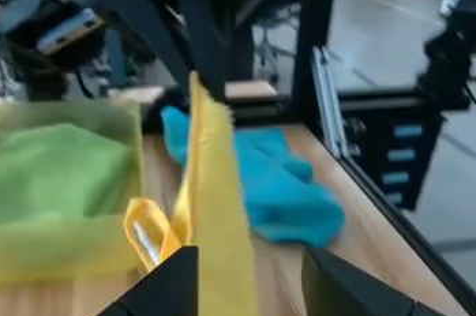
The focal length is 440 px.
If the green cloth located at column 55, row 173 is the target, which direction of camera turn would worsen the aim, left or right?
(A) left (B) right
-> B
Scanning sideways across the image, starting from which edge, right or left, would the green cloth located at column 55, row 173 turn up sooner?
(A) left (B) right
-> A
